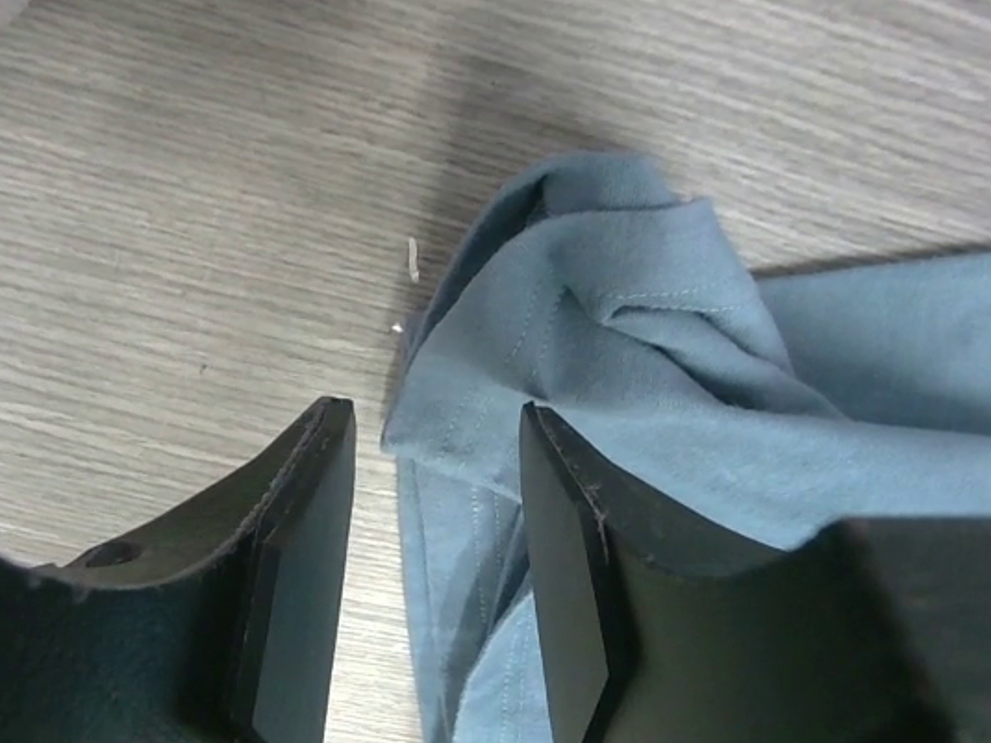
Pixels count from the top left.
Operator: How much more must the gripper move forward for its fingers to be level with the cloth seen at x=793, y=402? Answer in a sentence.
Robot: I'd say 0.6 inches.
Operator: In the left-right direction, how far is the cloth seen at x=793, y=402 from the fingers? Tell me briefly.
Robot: Should be 3.4 inches to the right.
